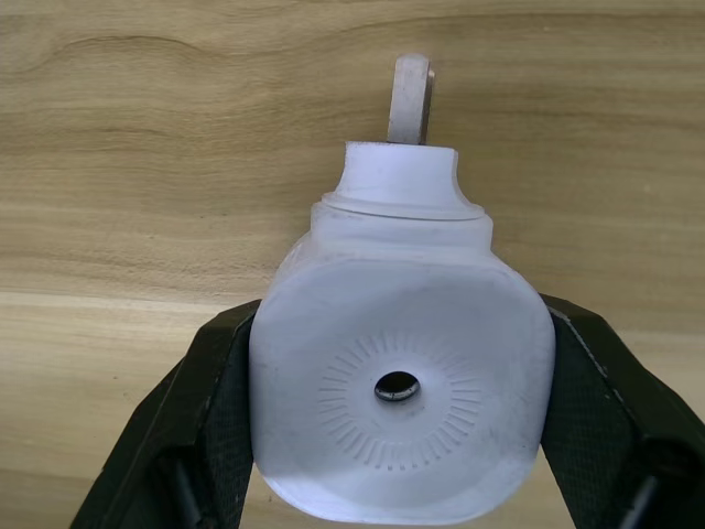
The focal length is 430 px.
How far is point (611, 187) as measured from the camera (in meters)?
0.109

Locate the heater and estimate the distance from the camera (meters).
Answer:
(399,390), 0.082 meters

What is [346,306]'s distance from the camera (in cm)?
7.3

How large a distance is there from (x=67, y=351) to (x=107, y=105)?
0.078m

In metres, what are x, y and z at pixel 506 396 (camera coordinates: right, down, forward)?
(0.027, 0.024, 0.078)

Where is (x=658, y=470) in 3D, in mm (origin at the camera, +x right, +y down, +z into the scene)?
(42, 29, 59)

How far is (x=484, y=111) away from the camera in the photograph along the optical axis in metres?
0.107

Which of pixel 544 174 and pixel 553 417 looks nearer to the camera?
pixel 553 417

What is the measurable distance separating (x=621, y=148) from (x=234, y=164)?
3.90 inches

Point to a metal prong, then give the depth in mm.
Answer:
[410,99], 84 mm

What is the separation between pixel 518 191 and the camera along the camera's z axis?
0.364 ft

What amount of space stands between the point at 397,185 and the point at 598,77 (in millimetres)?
66

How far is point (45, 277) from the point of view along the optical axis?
0.424 ft

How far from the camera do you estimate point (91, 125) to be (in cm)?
11.6

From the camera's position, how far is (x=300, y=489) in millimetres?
81

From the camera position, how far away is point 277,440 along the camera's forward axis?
7.9 centimetres

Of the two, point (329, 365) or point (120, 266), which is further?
point (120, 266)

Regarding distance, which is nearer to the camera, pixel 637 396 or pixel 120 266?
pixel 637 396

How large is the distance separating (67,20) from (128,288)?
0.073 m
